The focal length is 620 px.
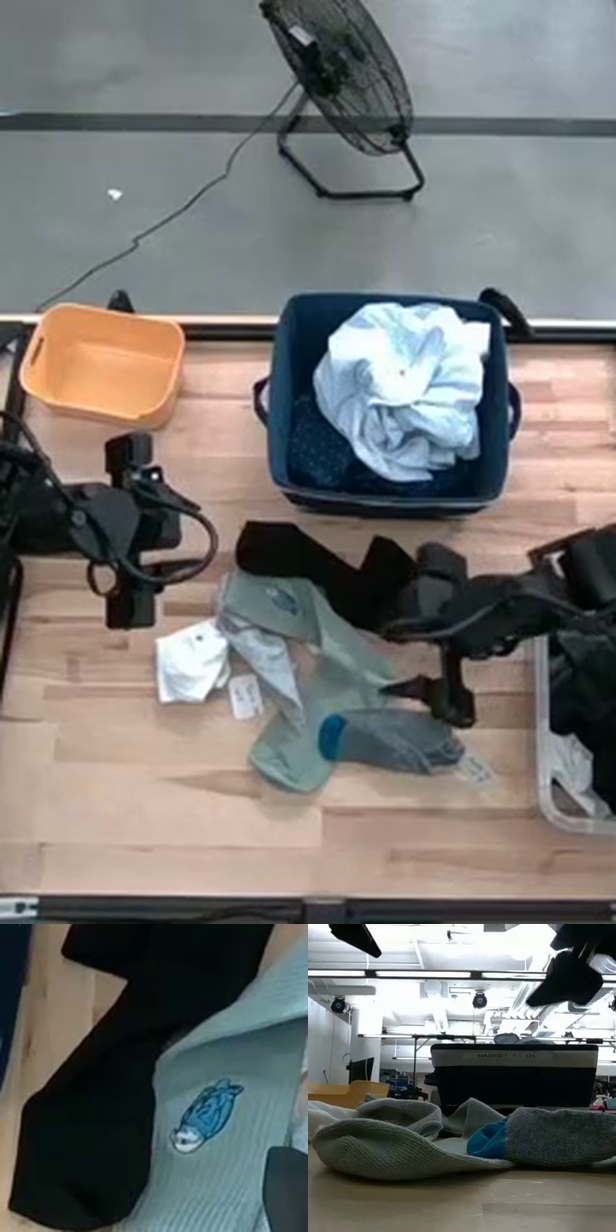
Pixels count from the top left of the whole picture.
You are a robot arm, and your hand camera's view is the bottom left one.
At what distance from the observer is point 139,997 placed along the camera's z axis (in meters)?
0.364

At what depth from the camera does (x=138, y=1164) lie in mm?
320

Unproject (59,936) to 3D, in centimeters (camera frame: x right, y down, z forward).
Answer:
(-6.5, -9.6, 41.5)

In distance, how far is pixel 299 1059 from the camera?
0.351 m

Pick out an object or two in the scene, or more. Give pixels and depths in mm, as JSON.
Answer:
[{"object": "black sock", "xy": [122, 1056], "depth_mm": 347}]

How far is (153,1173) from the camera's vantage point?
0.322m

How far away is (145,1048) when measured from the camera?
345 millimetres

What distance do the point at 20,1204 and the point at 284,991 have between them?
0.186m

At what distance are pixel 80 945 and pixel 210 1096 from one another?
0.451 feet

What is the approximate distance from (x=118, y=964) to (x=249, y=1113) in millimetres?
132

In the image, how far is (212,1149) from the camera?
324 millimetres

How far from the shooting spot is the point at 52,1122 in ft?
1.152

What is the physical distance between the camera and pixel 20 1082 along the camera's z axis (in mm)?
377

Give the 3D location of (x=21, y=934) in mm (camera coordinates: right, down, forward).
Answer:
(-84, -91, 384)

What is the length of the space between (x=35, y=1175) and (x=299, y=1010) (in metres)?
0.168
